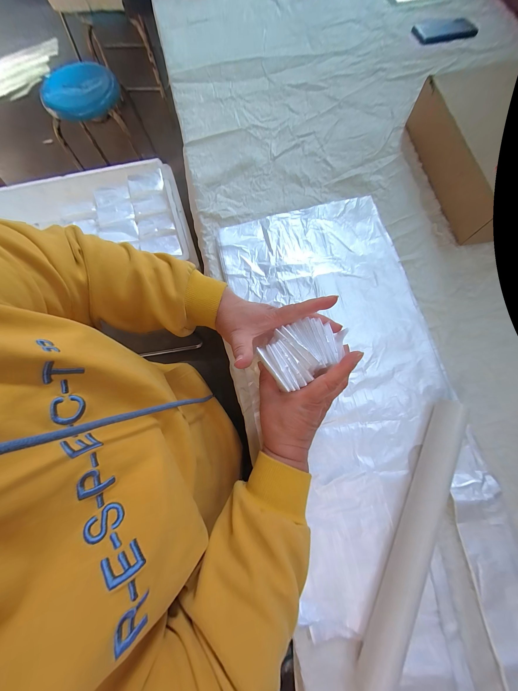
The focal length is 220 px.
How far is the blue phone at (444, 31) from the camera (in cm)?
55.4
